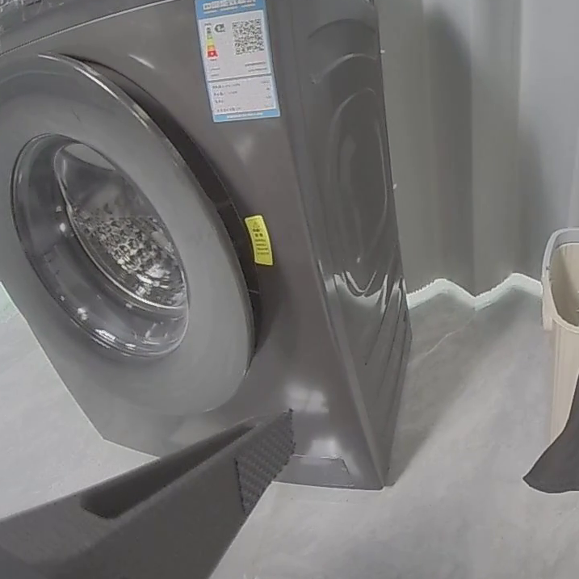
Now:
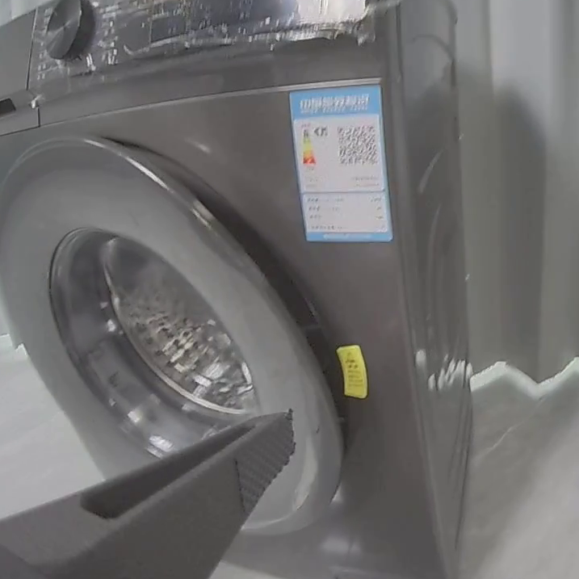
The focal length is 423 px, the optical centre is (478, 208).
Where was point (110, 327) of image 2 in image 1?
[62, 229]
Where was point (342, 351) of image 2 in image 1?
[249, 221]
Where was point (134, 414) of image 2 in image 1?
[82, 310]
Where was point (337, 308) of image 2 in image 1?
[241, 182]
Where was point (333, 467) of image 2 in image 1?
[246, 339]
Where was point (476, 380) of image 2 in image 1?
[414, 291]
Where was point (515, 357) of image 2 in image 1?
[454, 272]
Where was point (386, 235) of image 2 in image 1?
[275, 112]
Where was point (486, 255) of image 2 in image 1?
[420, 171]
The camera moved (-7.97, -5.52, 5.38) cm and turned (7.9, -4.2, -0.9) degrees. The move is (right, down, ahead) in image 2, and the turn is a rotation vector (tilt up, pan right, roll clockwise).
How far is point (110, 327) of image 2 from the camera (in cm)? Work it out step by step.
Same point in image 1: (62, 229)
Lens distortion: too large to triangulate
Depth ≈ 41.7 cm
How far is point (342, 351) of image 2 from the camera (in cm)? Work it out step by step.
Same point in image 1: (249, 221)
Lens distortion: too large to triangulate
Depth ≈ 32.9 cm
